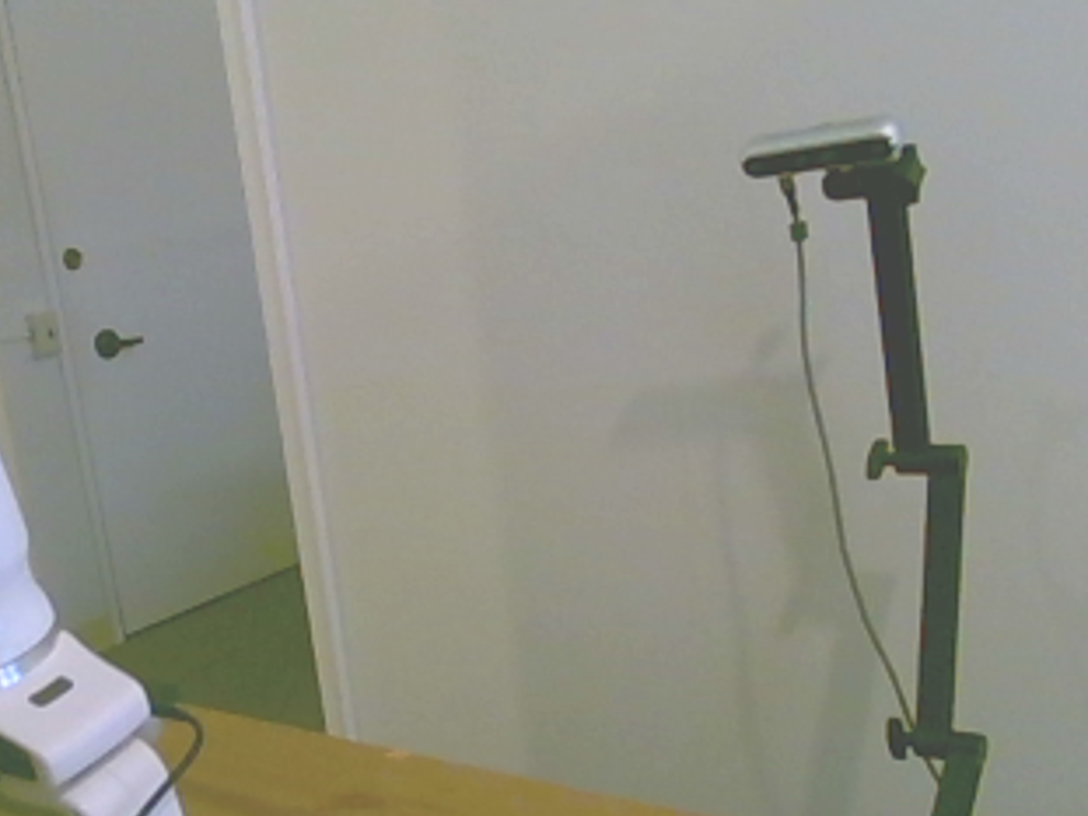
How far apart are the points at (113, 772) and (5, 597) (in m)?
0.094
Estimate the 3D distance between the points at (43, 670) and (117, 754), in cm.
5.3
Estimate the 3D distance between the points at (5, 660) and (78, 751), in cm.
5.7
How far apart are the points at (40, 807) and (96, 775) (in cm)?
5.4
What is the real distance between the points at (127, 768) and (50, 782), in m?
0.037
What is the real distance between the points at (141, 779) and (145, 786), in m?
0.004
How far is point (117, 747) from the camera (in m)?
0.632
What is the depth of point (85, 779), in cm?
62.4
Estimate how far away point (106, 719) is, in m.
0.627
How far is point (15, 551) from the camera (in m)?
0.632
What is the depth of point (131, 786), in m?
0.632
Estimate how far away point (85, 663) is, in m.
0.657
